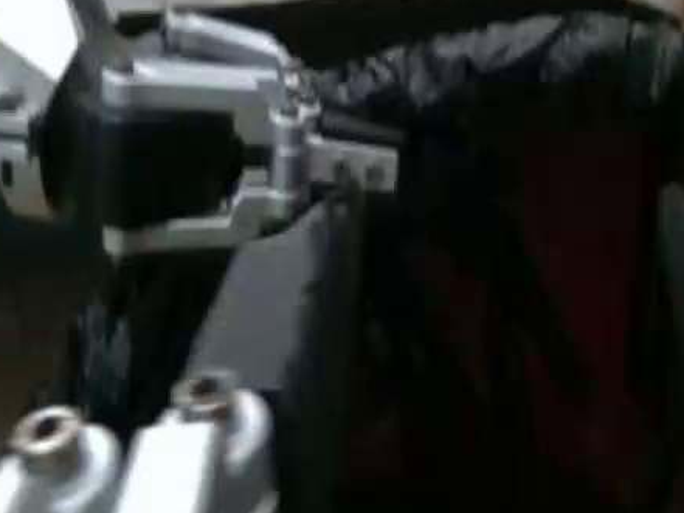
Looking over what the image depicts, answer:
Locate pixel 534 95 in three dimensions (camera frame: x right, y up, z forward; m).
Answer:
(0.057, 0.035, 0.215)

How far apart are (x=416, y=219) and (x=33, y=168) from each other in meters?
0.110

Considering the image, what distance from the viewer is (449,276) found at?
244 millimetres

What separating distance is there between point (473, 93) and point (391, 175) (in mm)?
31

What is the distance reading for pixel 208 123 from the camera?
0.691ft

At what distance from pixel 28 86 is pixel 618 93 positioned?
6.34 inches

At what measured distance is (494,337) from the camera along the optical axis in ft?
0.815

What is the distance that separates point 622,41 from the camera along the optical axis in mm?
201

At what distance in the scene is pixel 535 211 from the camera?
228mm

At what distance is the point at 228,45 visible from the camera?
0.242 metres

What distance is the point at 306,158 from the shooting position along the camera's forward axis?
8.70 inches

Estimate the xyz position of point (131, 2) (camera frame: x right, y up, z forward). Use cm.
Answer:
(-13.7, 12.7, 52.6)

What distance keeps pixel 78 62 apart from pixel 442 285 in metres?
0.118

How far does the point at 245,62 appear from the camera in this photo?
0.786 ft

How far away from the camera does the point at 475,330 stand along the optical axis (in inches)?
9.81

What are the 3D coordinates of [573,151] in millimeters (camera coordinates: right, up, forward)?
(69, 23, 216)
